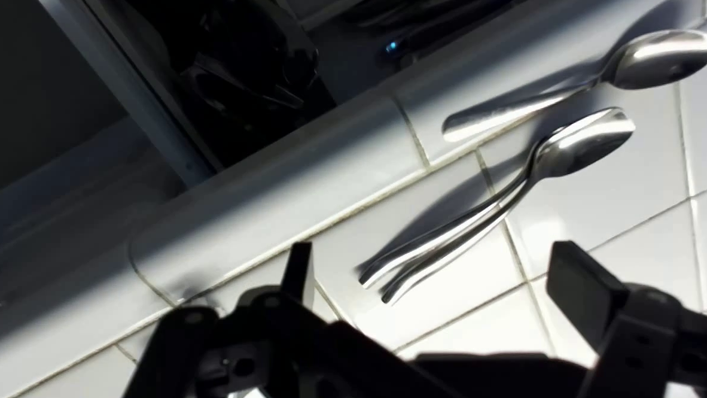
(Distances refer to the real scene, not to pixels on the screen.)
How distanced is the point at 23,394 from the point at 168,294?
10.8 centimetres

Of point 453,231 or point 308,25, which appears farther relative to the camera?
point 308,25

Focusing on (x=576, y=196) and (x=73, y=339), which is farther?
(x=576, y=196)

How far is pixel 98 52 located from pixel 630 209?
13.87 inches

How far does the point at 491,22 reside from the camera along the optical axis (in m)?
0.236

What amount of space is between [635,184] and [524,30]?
12.3cm

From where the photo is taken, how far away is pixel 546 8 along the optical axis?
211 mm

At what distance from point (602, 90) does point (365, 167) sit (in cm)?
13.0

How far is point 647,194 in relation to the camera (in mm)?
266

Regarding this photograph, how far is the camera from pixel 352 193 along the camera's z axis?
22.6cm

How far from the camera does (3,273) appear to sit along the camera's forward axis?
34.8 centimetres

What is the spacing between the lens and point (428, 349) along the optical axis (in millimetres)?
291

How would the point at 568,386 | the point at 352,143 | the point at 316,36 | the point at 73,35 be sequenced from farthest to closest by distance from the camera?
the point at 316,36, the point at 73,35, the point at 352,143, the point at 568,386

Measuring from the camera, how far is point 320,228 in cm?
23.2

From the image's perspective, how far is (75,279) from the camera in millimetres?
228

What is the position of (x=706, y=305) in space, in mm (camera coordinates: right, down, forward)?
(262, 79, 326)

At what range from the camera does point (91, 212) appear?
0.392m

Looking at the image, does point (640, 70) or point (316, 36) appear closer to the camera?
point (640, 70)

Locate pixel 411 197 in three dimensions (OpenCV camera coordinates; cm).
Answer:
(3.1, -0.1, 23.5)

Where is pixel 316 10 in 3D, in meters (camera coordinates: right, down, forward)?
(-0.029, -0.148, 0.346)

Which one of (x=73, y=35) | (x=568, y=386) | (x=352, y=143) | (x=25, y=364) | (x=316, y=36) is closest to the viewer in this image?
(x=568, y=386)

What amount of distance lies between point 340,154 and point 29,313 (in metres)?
0.182

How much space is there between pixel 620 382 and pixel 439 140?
0.158 metres
